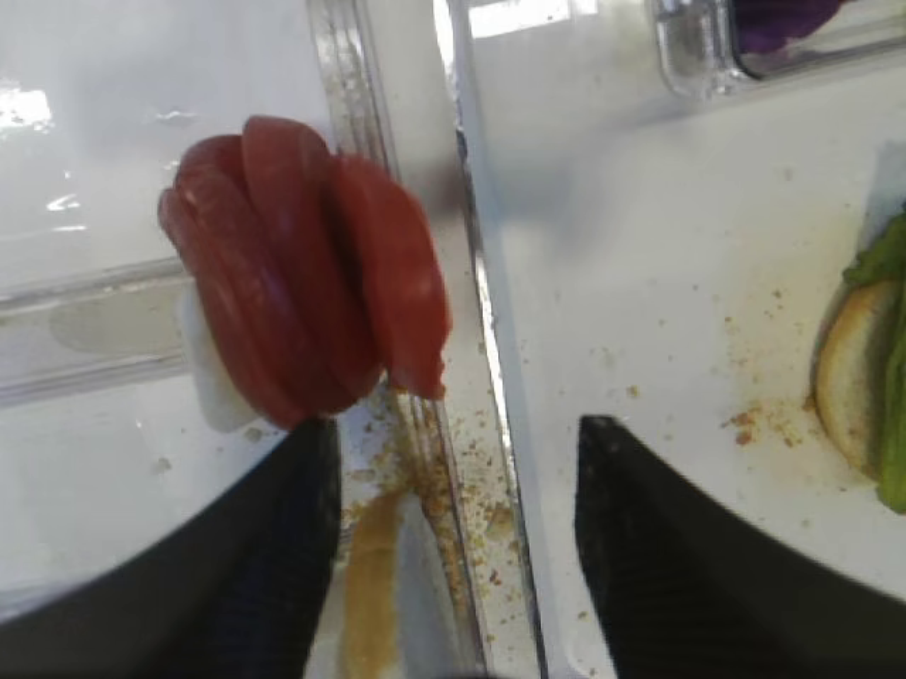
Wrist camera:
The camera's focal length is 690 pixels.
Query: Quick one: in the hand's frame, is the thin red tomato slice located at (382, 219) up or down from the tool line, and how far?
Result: up 3.4 cm
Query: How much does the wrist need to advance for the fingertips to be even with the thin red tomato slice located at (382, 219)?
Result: roughly 4.1 cm
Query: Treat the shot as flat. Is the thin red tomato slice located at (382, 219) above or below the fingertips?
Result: above
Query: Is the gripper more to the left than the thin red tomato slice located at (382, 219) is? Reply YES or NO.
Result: NO
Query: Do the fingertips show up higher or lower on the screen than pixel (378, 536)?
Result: higher
